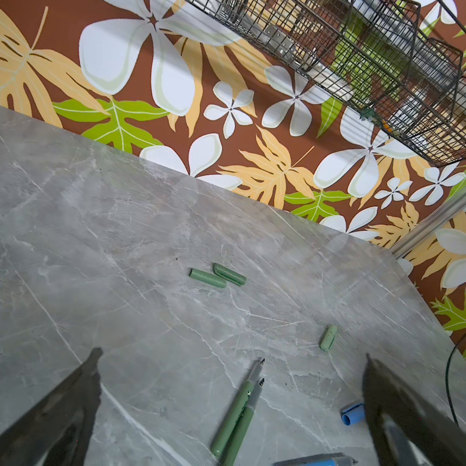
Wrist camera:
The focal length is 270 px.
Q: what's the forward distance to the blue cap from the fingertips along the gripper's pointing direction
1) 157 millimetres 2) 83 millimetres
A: 1)
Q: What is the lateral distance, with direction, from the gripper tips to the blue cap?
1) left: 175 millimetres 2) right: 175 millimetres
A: 2)
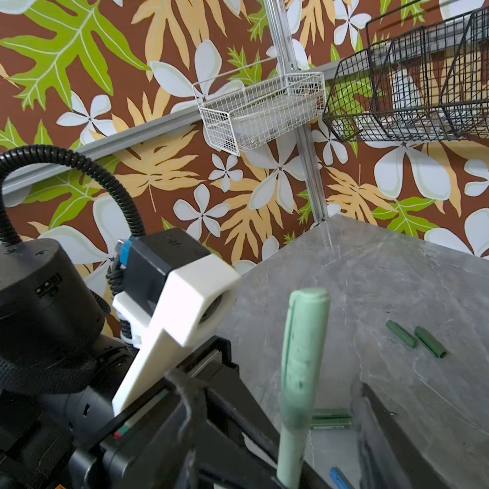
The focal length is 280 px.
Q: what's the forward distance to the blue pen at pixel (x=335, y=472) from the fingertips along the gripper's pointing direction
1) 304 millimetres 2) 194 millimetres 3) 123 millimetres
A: 3)
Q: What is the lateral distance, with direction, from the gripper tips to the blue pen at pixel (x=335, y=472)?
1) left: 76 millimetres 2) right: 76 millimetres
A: 2)
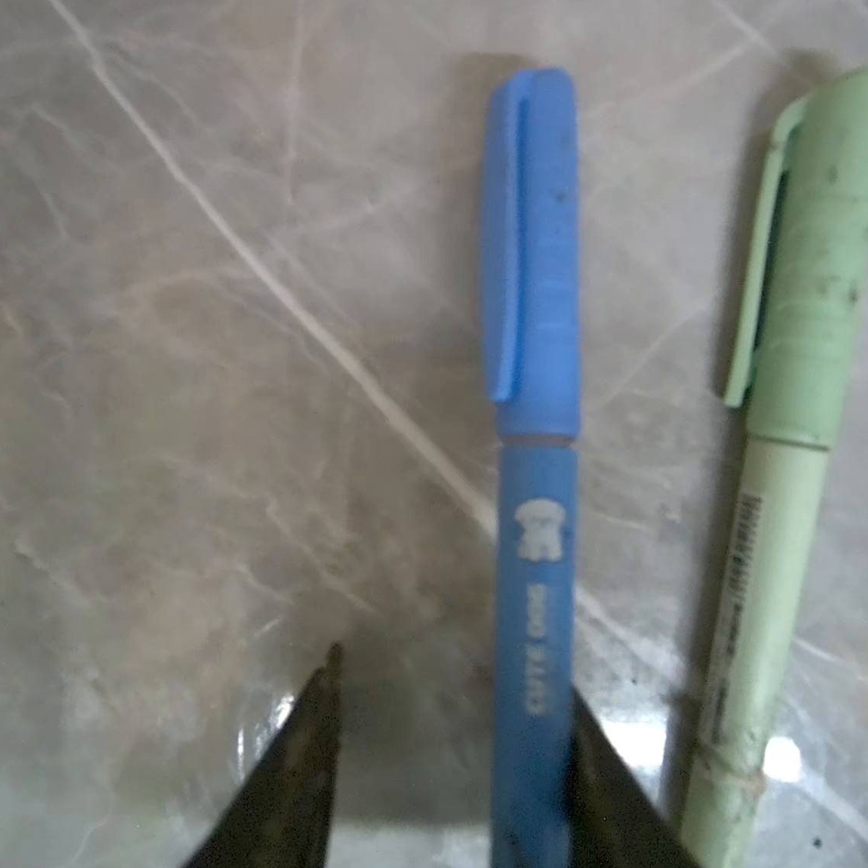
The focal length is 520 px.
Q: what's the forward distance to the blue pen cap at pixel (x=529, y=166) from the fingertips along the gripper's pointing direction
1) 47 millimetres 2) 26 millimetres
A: 2)
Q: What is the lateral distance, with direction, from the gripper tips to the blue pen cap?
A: right: 15 millimetres
